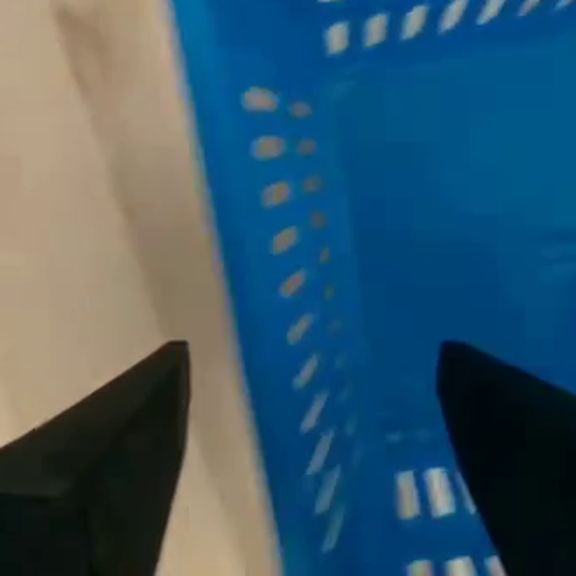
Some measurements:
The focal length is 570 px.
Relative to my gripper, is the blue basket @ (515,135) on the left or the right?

right

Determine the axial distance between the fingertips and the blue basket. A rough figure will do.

around 24 mm

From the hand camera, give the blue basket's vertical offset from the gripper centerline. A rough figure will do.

up by 39 mm

